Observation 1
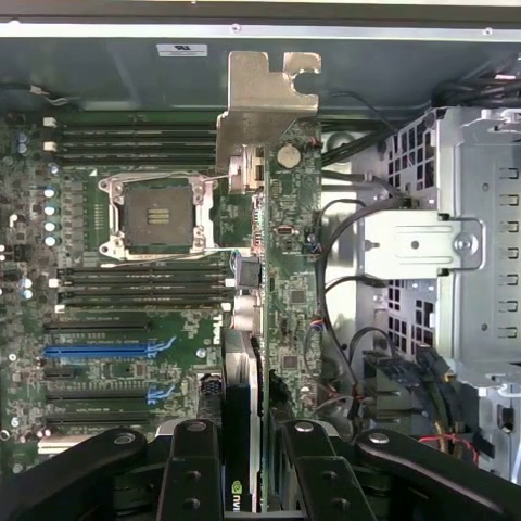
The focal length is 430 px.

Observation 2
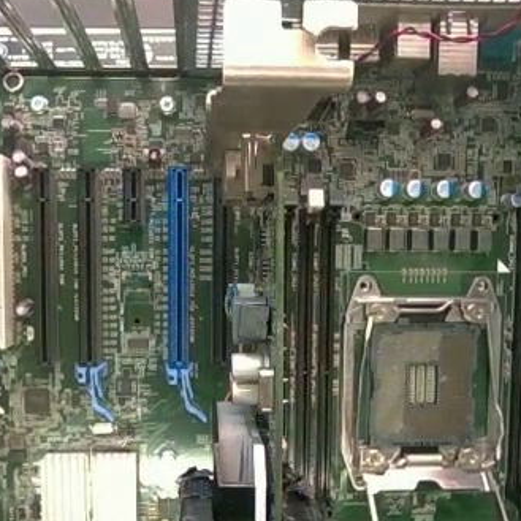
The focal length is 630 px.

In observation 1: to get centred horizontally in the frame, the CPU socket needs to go right.
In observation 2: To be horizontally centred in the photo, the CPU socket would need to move left.
